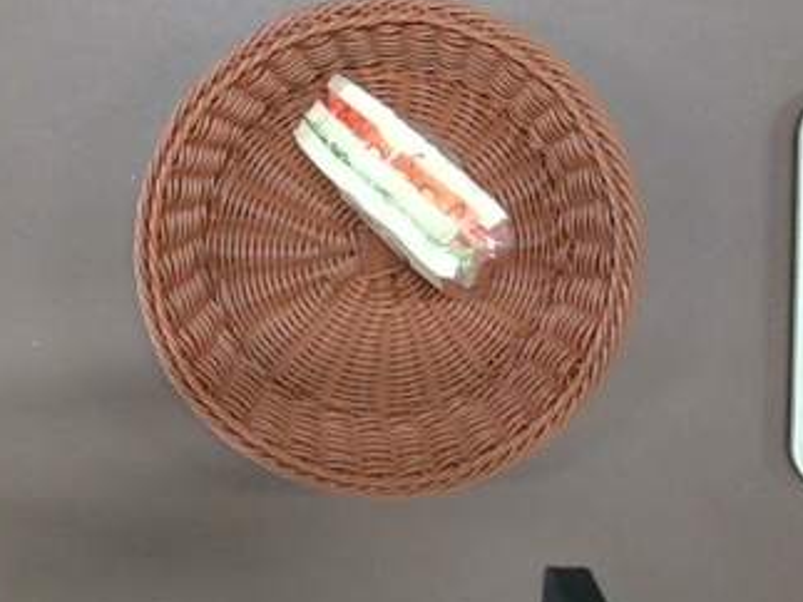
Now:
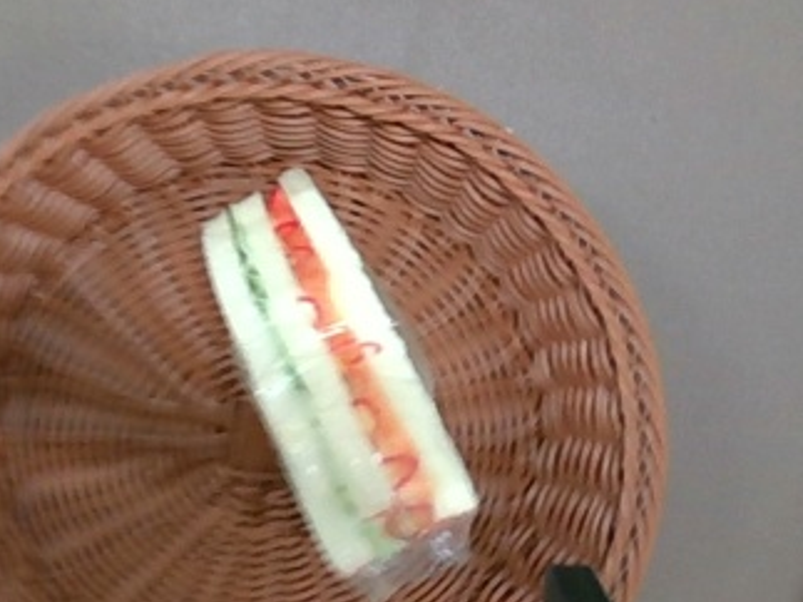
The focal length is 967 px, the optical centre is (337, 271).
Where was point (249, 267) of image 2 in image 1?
[330, 144]
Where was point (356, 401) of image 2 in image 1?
[420, 188]
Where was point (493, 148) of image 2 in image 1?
[446, 13]
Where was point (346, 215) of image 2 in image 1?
[376, 91]
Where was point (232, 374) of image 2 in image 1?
[345, 215]
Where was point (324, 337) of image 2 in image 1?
[389, 162]
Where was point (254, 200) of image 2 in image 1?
[317, 104]
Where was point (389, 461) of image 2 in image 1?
[450, 210]
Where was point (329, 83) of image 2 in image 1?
[334, 16]
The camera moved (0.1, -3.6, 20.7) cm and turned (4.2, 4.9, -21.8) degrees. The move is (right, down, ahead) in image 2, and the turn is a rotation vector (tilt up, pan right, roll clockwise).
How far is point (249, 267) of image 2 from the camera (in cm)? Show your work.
Match in image 1: (330, 144)
Lens distortion: small
With the camera's turn undone = (330, 144) rotated by (-4.2, -4.9, 21.8) degrees = (284, 205)
Parallax in y = 205 − 267 = -62 px
Pixels from centre = 205 − 271 = -66 px
Depth = (focal length × move down − pixels from centre × move ahead) ÷ parallax = (967 × (-3.6) − (-66) × 20.7) ÷ (-62) = (-3481.2 − (-1366.2)) ÷ (-62) = -2115 ÷ (-62) = 34.1 cm
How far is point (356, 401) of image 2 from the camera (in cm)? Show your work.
Match in image 1: (420, 188)
Lens distortion: small
With the camera's turn undone = (420, 188) rotated by (-4.2, -4.9, 21.8) degrees = (350, 279)
Parallax in y = 279 − 401 = -122 px
Pixels from centre = 279 − 271 = 8 px
Depth = (focal length × move down − pixels from centre × move ahead) ÷ parallax = (967 × (-3.6) − 8 × 20.7) ÷ (-122) = (-3481.2 − 165.6) ÷ (-122) = -3646.8 ÷ (-122) = 29.9 cm
